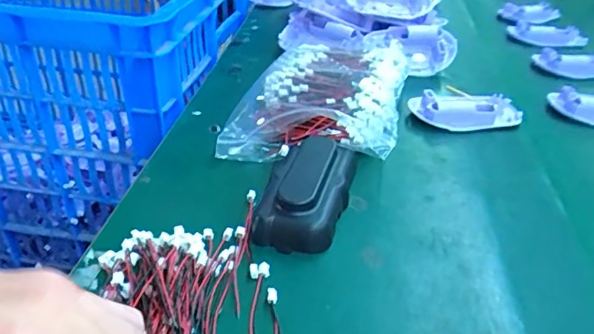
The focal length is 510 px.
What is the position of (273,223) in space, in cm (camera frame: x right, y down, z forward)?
(-1.4, 3.4, 31.3)

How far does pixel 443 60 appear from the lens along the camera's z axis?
20.44 inches

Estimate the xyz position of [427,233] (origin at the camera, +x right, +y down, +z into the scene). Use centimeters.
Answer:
(8.4, 4.2, 32.6)

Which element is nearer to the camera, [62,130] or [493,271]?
[493,271]

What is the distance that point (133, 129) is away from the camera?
0.518 metres

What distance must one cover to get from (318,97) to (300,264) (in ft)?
0.541

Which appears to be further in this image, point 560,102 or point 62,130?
point 62,130

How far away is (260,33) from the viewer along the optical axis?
64.3 centimetres

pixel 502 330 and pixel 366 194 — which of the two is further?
pixel 366 194

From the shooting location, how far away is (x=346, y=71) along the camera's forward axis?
0.425m

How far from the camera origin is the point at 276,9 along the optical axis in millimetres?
704

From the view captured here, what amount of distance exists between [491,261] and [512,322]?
4.5 centimetres

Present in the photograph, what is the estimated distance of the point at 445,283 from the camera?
288mm

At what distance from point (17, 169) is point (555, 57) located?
605 mm

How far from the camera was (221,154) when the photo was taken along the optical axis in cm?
39.6

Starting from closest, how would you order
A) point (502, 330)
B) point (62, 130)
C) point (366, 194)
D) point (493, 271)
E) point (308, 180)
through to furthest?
point (502, 330) < point (493, 271) < point (308, 180) < point (366, 194) < point (62, 130)

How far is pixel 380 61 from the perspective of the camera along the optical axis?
0.458 meters

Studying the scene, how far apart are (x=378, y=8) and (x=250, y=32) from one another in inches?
6.92

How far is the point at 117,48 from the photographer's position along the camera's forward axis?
0.459 meters

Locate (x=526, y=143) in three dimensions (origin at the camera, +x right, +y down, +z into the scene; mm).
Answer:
(189, -19, 421)

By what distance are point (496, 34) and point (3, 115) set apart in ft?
1.902

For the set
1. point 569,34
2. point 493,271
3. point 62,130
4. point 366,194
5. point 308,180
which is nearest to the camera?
point 493,271

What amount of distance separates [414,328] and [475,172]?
0.527 ft
